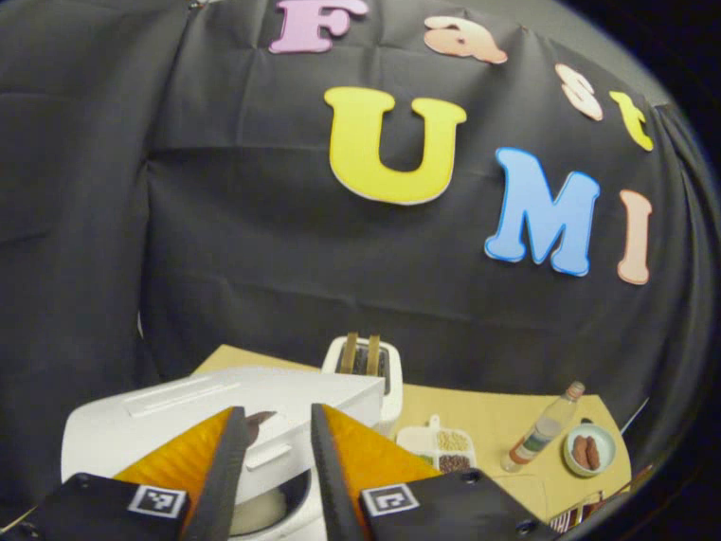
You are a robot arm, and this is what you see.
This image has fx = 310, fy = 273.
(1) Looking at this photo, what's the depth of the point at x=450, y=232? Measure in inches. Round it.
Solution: 28 in
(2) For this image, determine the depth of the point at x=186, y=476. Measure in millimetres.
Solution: 61 mm
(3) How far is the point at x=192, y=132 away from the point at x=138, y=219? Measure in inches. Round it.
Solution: 13 in
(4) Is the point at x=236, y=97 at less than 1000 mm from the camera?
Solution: yes
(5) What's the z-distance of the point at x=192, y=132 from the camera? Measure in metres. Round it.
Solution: 0.68 m
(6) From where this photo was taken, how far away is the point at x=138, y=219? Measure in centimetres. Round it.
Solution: 67 cm
